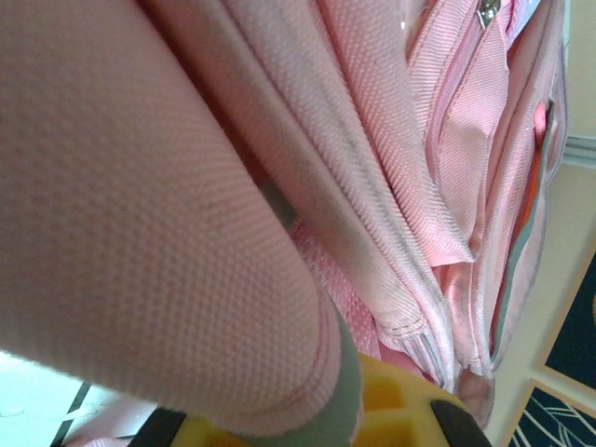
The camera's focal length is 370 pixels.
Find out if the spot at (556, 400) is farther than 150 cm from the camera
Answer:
no
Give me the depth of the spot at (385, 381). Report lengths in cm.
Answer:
I'd estimate 7.1 cm.
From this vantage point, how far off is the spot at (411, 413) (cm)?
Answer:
Around 6.0 cm.
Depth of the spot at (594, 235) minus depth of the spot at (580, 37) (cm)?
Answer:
It's 19.2 cm deeper.
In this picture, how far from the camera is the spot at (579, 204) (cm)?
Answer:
About 70.3 cm.
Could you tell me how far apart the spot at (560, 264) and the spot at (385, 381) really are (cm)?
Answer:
Best guess: 78.8 cm.
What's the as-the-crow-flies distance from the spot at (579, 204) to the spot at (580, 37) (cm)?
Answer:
Roughly 34.6 cm.
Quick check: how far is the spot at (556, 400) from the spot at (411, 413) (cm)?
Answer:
It's about 77.4 cm.
